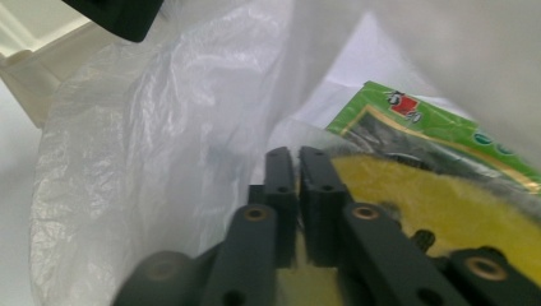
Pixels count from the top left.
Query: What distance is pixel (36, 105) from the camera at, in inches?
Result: 7.8
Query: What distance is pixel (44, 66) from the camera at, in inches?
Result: 6.8
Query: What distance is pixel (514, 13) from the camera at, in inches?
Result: 8.6
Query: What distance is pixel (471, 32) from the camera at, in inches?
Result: 8.4
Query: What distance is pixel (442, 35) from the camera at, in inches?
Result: 8.7
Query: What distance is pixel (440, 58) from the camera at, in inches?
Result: 8.1
